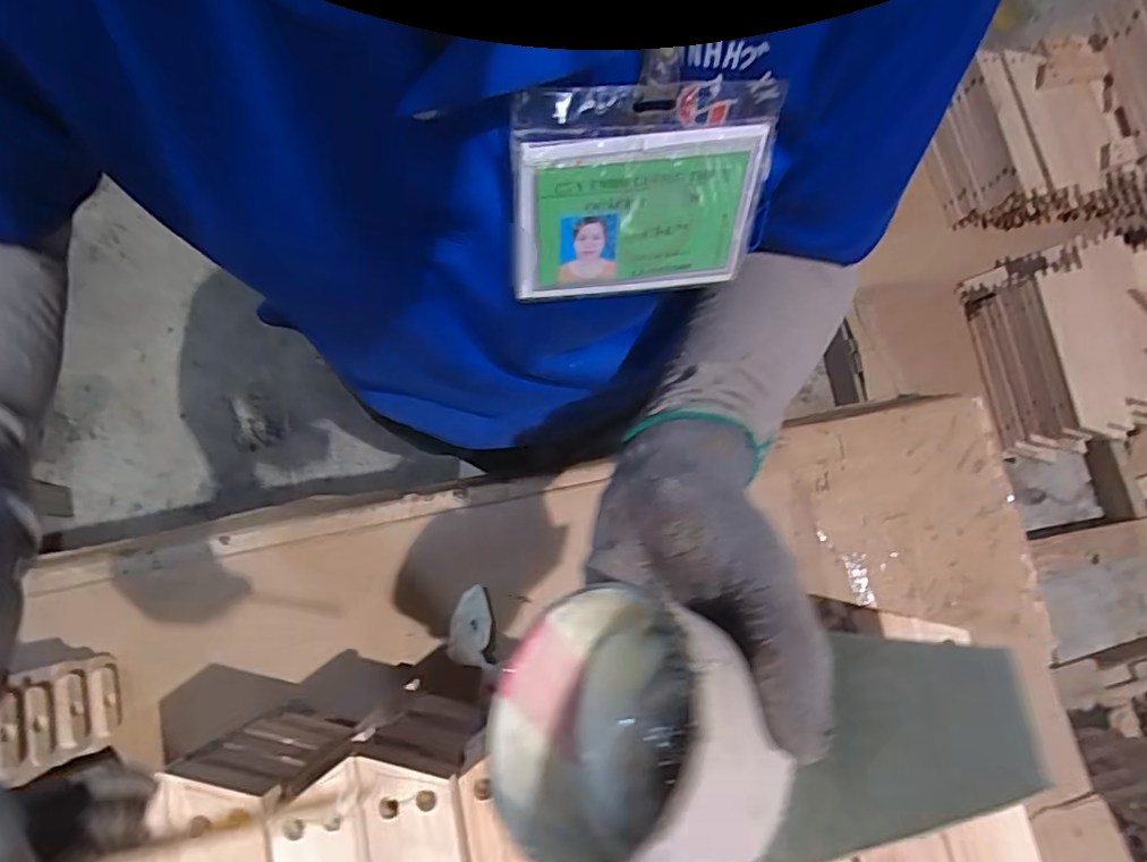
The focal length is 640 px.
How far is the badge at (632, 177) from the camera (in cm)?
24.8
